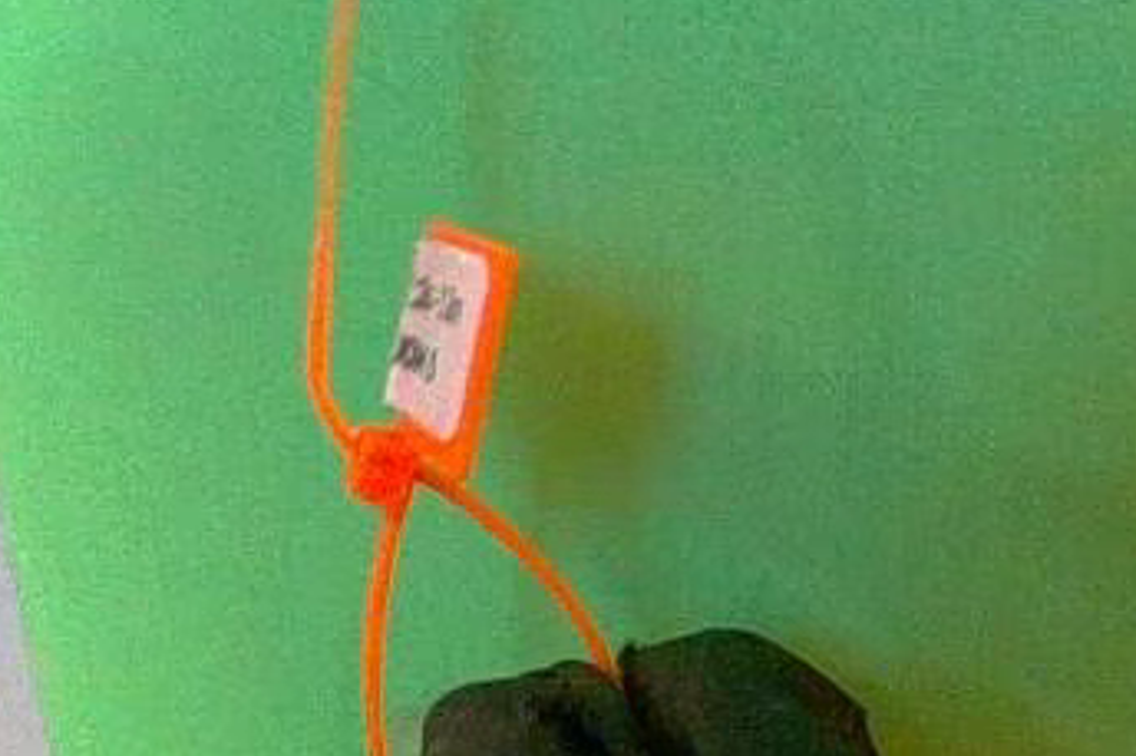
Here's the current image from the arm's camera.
What's the camera depth reading for the orange strap? Report lengths in metres. Digits only. 0.105
camera to the orange tag distance pls
Report lengths in metres. Digits only. 0.103
how long the orange tag is? Report lengths in metres. Digits only. 0.017
